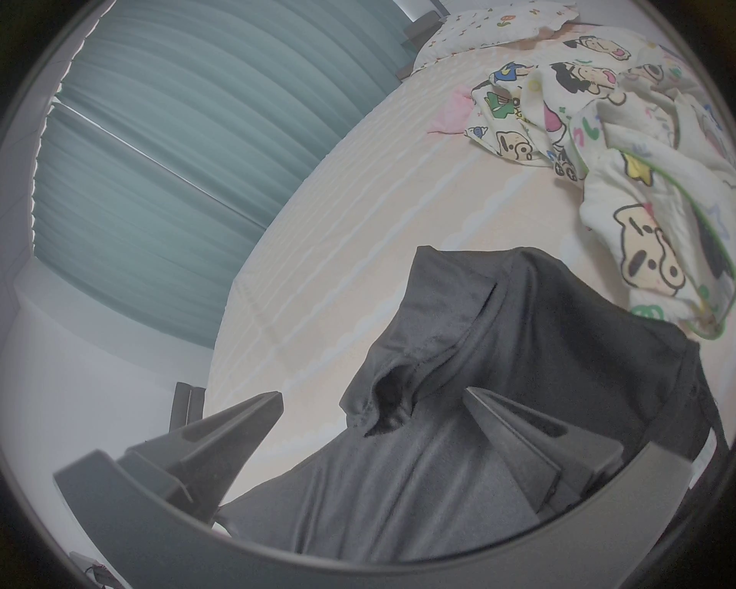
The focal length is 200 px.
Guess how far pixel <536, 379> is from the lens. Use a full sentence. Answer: The depth at pixel <536, 379> is 8.3 centimetres.
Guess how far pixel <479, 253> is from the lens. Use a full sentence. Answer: The depth at pixel <479, 253> is 12.7 centimetres.
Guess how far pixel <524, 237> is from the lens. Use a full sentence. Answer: The depth at pixel <524, 237> is 12.0 centimetres.
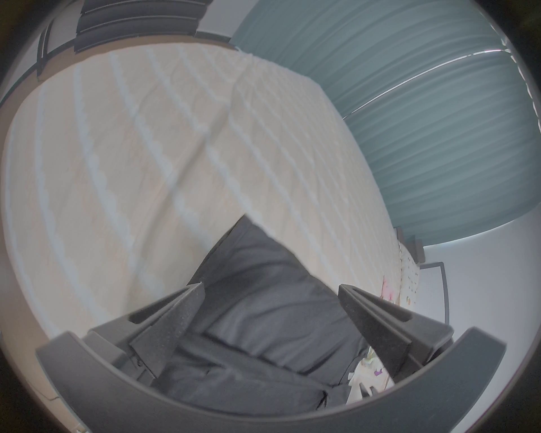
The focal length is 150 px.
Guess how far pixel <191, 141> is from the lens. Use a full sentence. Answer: The depth at pixel <191, 141> is 17.7 centimetres.
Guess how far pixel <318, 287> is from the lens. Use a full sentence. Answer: The depth at pixel <318, 287> is 25.2 centimetres.
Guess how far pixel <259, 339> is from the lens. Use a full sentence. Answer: The depth at pixel <259, 339> is 15.8 centimetres.
